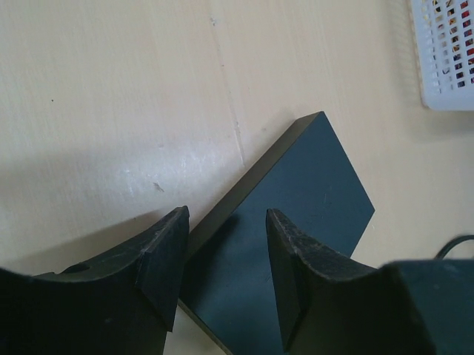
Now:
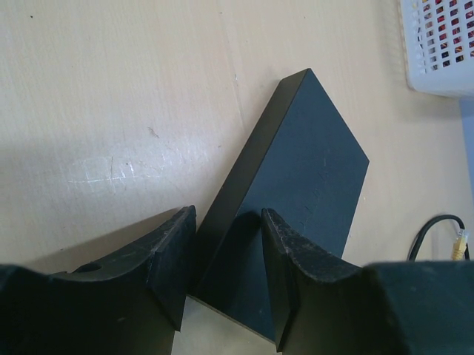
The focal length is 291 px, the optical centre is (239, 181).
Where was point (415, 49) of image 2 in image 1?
[431, 68]
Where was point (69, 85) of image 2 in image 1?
[80, 155]
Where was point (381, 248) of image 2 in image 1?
hidden
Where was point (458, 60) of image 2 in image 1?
[472, 81]
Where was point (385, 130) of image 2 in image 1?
[397, 154]
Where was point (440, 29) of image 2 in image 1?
[454, 50]
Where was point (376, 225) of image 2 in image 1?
[387, 252]
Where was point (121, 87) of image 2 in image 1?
[127, 150]
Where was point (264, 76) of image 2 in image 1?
[266, 119]
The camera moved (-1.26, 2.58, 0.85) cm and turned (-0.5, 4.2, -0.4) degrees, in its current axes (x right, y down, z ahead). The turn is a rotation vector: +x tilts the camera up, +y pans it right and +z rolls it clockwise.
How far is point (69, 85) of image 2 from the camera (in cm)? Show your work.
Match in image 1: (80, 155)
Lens distortion: small
With the camera's turn undone = (80, 155) rotated by (0.5, -4.2, 0.4) degrees = (51, 150)
Shift in y = 150 - 85 = 65 px
Pixels from centre = 150 - 181 = -31 px
Depth = (focal length * move down - pixels from centre * move ahead) / shift = (291 * 2.58 - (-31) * 0.85) / 65 = (750.78 - (-26.35)) / 65 = 777.13 / 65 = 12.0 cm
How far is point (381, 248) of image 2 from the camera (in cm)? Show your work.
Match in image 1: hidden, so can't triangulate
Estimated depth: about 29.8 cm
